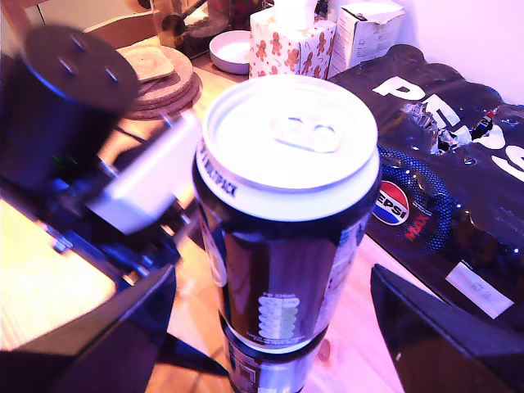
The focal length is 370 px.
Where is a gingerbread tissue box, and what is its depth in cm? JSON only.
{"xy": [281, 49], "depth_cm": 62.0}
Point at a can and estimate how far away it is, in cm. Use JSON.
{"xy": [286, 173], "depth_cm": 10.7}
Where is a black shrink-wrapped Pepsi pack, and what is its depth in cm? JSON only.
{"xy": [448, 213], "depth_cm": 39.7}
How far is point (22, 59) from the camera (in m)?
0.17
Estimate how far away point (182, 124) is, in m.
0.19
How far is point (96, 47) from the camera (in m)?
0.20
